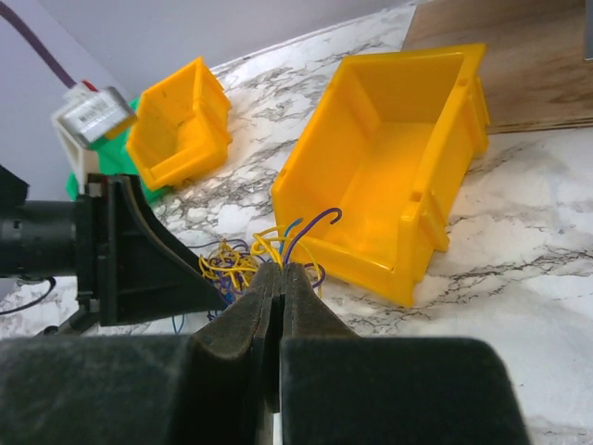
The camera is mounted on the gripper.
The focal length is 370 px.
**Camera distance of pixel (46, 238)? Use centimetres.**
Depth: 23.0 centimetres.

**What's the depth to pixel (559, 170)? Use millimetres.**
Approximately 267 millimetres.

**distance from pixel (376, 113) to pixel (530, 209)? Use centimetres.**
My estimate is 16.2 centimetres.

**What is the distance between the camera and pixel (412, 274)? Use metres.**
Roughly 0.233 metres from the viewpoint.

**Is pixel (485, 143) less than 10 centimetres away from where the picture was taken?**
no

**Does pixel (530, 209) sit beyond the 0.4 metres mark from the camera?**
no

